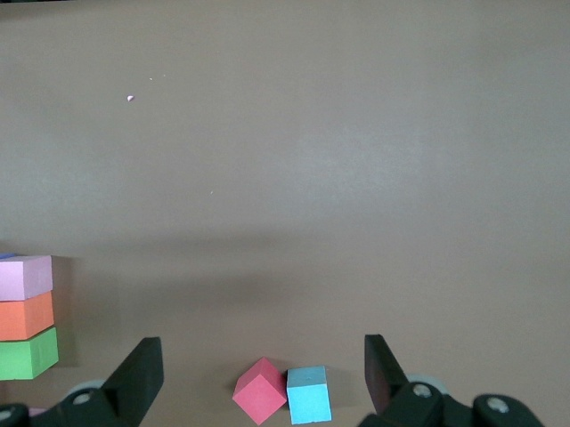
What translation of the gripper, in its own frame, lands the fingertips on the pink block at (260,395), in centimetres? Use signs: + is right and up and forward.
(-2.6, -25.3, +32.8)
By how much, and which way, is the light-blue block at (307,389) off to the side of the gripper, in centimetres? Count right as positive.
+4.5
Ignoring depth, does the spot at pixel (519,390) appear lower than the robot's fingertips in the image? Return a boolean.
True
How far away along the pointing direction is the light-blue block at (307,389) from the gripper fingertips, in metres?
0.329
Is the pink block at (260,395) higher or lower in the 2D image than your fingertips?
Lower
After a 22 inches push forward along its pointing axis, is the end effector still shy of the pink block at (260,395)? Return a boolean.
False
